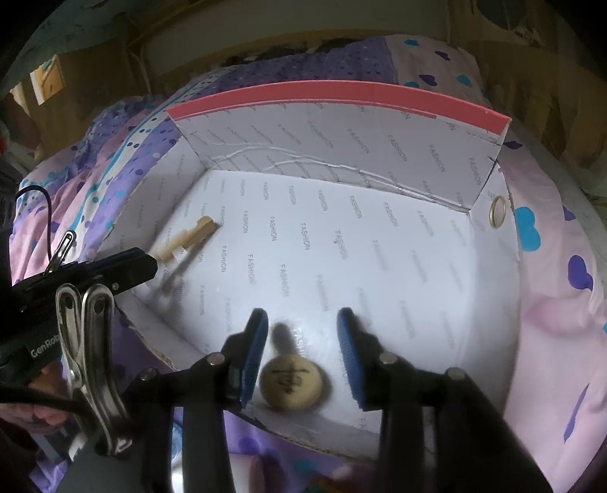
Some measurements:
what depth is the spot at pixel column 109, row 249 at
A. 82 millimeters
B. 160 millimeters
B
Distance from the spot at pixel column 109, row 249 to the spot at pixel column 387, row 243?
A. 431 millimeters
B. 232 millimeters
B
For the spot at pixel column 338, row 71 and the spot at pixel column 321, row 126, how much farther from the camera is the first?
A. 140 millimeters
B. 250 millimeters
B
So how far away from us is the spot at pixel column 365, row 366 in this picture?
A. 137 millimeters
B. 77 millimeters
B
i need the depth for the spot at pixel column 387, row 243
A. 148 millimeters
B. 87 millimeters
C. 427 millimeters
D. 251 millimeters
A
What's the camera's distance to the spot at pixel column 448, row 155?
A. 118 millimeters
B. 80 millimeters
A
